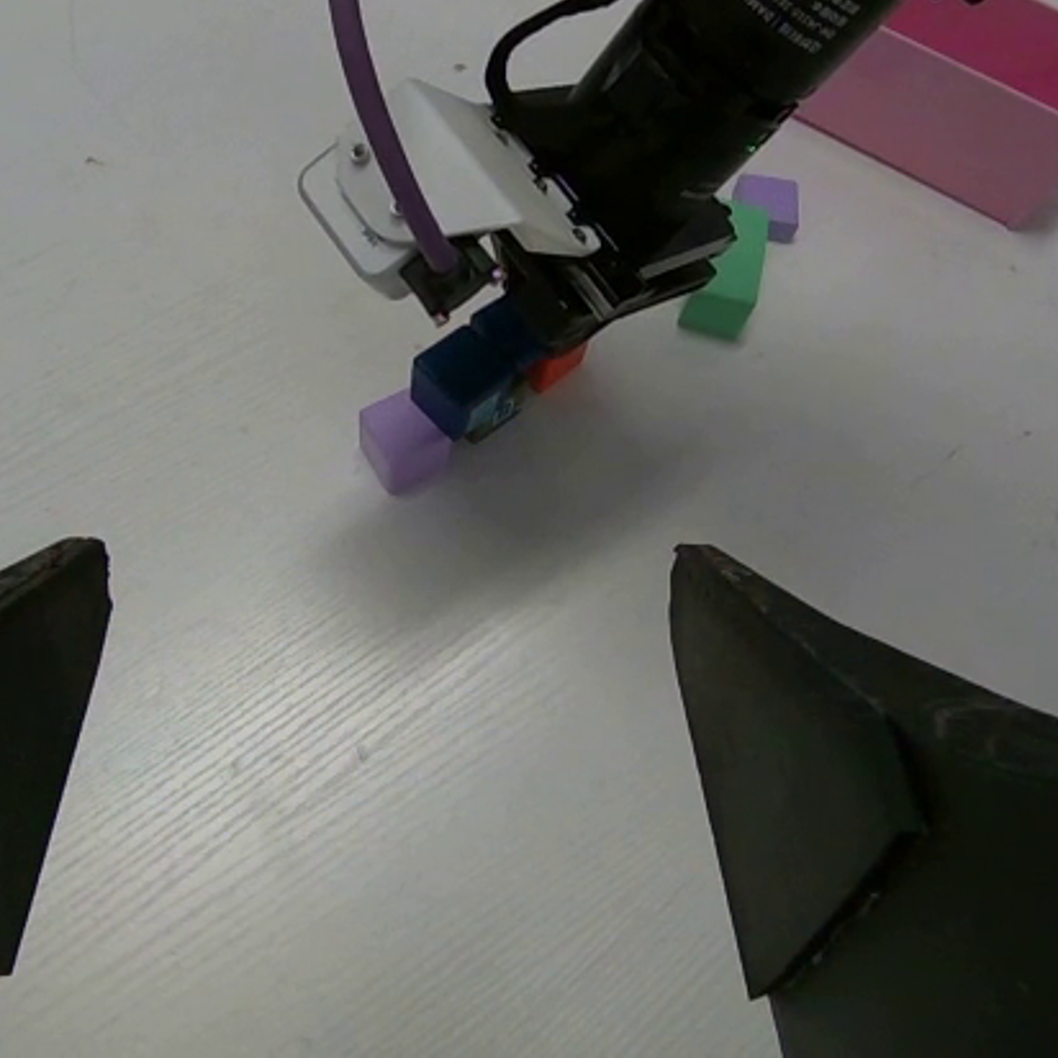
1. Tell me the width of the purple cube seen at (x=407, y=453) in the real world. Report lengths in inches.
Around 1.3 in across.
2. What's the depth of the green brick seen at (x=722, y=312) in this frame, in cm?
Depth: 47.2 cm.
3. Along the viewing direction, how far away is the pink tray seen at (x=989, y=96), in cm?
The depth is 48.4 cm.
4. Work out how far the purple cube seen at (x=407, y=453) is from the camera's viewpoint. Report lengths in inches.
16.4 in.
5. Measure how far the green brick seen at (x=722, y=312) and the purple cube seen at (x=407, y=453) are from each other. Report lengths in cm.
About 17.0 cm, straight-line.
